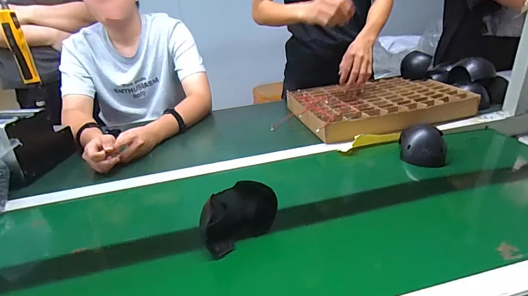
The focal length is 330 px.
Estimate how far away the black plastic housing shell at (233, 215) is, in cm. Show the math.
Edges: (201, 235), (275, 193)
Actual size ≈ 13.9 cm
Apparent size = √((275 − 201)² + (235 − 193)²) = 85 px
Depth = focal length × actual size / apparent size = 330 × 13.9 / 85 = 54.0 cm
